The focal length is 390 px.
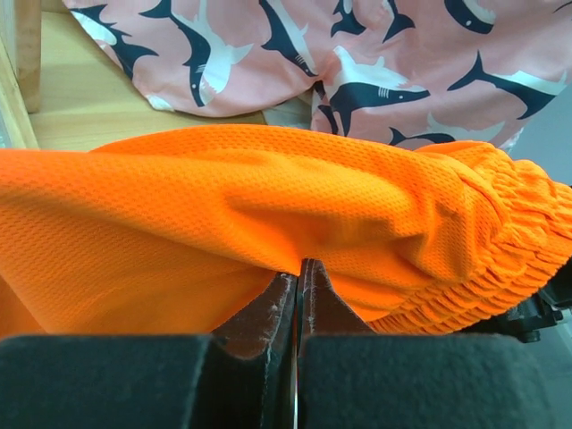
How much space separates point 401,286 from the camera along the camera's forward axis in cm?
14.5

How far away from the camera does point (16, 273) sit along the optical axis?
11.9 centimetres

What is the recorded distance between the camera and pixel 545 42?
0.338 m

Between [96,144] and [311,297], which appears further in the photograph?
[96,144]

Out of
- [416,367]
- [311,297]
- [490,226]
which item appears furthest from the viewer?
[490,226]

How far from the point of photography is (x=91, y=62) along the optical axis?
0.438 m

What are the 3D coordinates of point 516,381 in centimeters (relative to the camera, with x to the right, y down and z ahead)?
(1.9, 1.4, 3.0)

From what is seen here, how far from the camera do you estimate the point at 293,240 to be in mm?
129

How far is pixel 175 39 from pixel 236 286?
394 millimetres

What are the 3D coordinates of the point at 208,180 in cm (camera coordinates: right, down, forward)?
(-2.1, -0.9, 10.9)

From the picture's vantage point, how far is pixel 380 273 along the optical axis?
0.141 meters

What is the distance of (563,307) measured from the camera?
19.7cm

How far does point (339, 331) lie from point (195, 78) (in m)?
0.423

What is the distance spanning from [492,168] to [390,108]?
10.51 inches

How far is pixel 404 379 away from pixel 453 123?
16.61 inches

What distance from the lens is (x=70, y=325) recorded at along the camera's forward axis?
141 mm

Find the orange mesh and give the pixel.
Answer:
(253, 197)

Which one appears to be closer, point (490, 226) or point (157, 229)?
point (157, 229)
